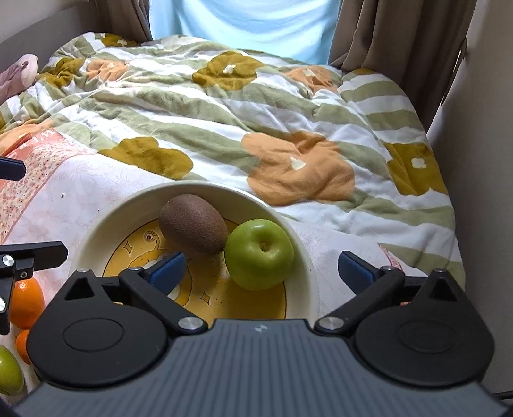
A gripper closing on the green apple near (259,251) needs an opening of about 0.050 m.
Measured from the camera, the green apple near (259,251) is 0.160 m away.
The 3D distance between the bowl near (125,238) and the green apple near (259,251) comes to 0.132 m.
